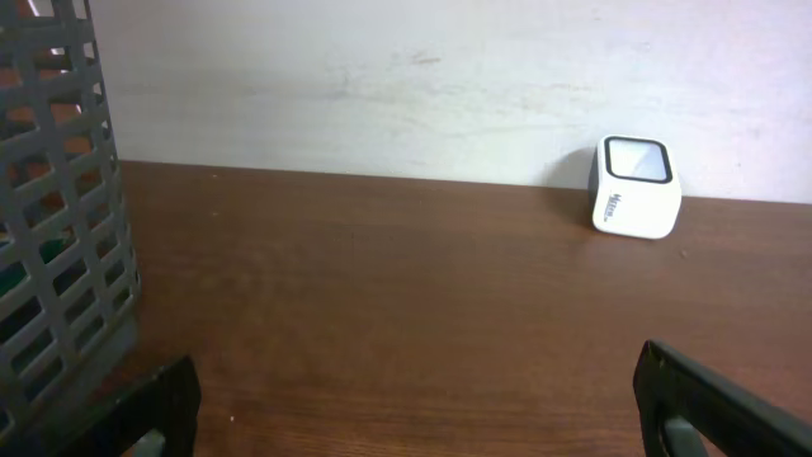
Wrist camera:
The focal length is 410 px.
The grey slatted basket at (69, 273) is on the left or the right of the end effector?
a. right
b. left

b.

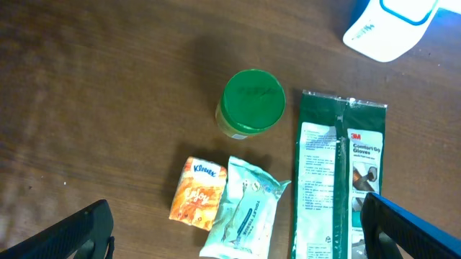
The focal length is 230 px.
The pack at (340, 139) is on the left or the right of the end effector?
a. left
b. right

b.

